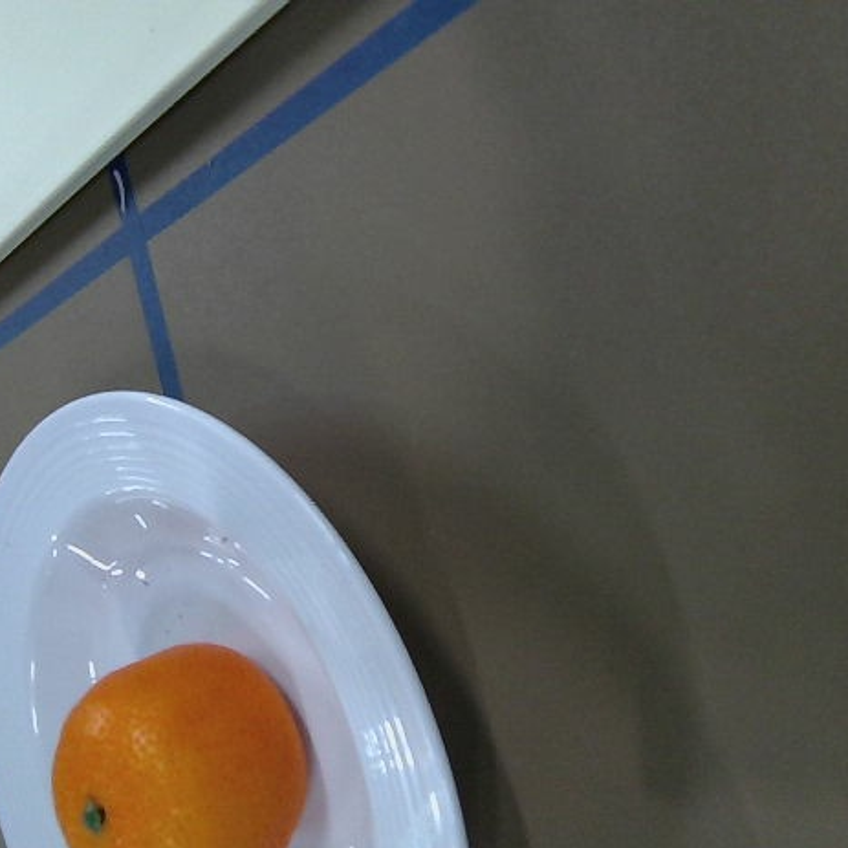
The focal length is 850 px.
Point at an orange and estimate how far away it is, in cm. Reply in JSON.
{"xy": [182, 773], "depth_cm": 21.0}
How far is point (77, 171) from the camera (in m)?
0.278
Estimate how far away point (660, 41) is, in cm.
16.4
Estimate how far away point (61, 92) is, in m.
0.303
